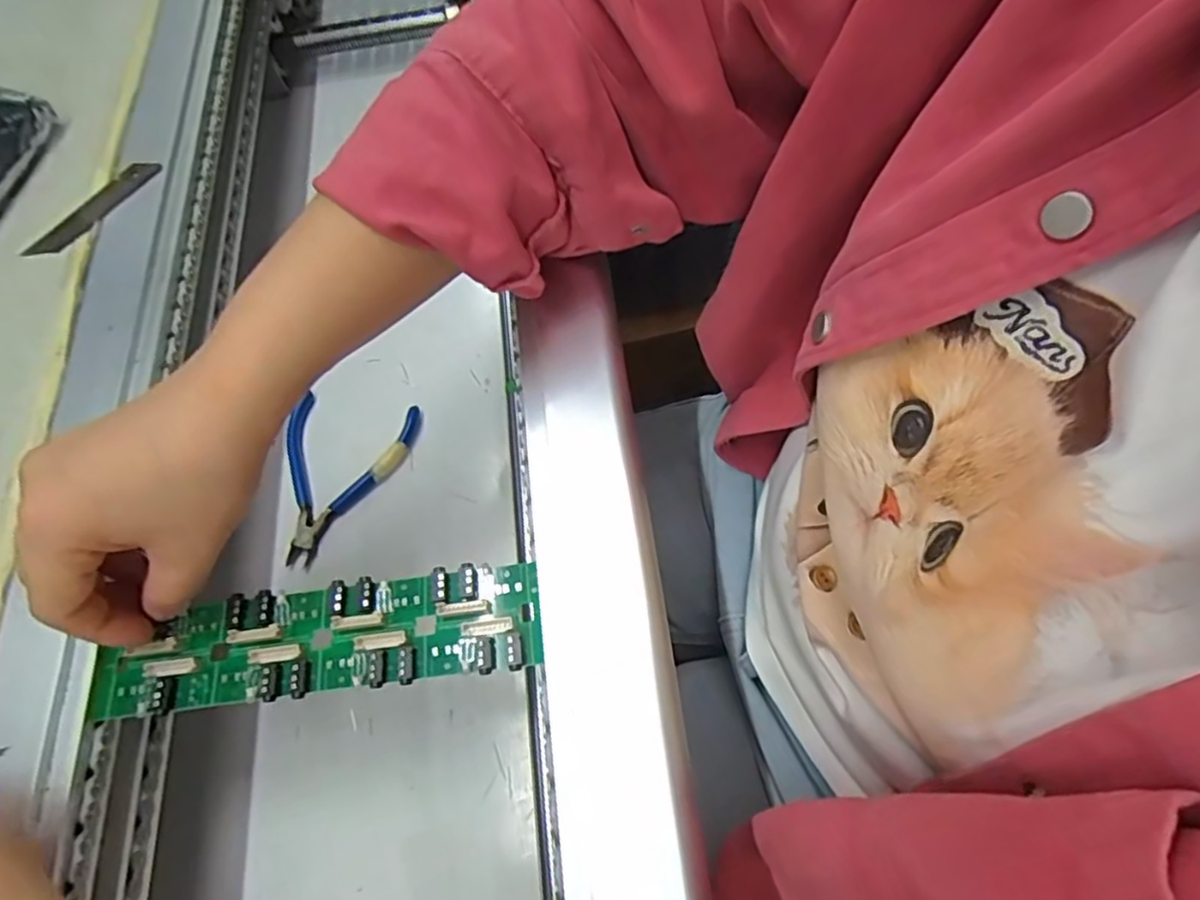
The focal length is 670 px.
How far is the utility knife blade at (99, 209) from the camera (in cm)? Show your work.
Endpoints: (38, 255), (154, 162)
Real size ~ 8.3 cm
Apparent size = sqrt((154 - 38)**2 + (255 - 162)**2) = 149 px
Depth = focal length * real size / apparent size = 670 * 8.3 / 149 = 37.3 cm
